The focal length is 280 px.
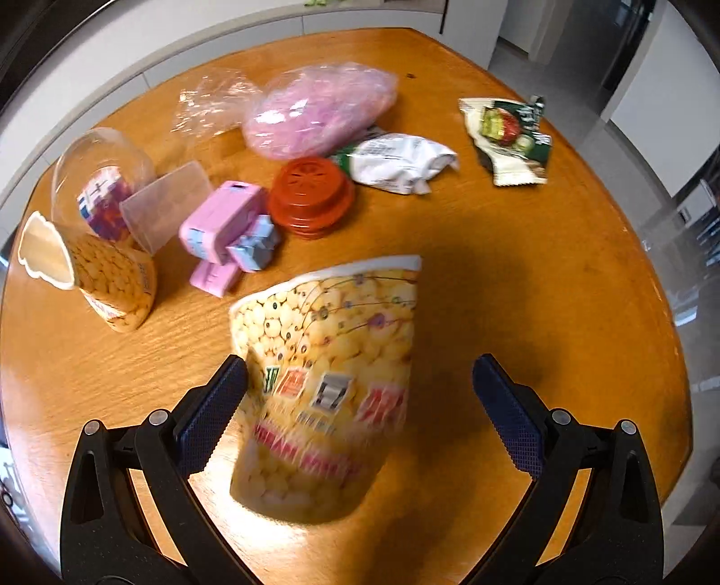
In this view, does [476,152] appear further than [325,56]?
No

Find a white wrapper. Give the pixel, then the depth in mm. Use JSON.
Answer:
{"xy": [396, 164], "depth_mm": 176}

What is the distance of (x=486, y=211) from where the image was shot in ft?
0.612

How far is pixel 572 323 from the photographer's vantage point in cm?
15.3

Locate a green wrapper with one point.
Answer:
(510,139)

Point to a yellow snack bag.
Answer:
(329, 386)

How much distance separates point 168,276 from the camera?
168 mm

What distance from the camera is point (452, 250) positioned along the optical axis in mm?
174

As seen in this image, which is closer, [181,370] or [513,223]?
[181,370]

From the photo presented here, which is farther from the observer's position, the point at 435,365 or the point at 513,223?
the point at 513,223

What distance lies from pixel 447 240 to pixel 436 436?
122mm

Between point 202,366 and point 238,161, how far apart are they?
17.3 cm

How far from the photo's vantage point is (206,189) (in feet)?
0.587

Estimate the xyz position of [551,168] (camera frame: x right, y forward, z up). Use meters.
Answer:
(0.188, 0.207, 0.118)

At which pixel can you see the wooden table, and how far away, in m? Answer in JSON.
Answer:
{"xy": [561, 314], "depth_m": 0.156}

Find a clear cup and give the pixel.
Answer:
(98,180)

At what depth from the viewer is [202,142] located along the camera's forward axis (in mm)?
224

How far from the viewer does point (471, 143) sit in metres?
0.214

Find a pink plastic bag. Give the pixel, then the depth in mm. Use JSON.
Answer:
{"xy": [315, 109], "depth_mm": 162}

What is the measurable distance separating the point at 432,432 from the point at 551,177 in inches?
9.56

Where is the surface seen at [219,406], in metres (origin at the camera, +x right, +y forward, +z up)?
(-0.050, 0.083, -0.042)

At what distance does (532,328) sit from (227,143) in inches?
11.79

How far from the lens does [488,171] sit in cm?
20.1
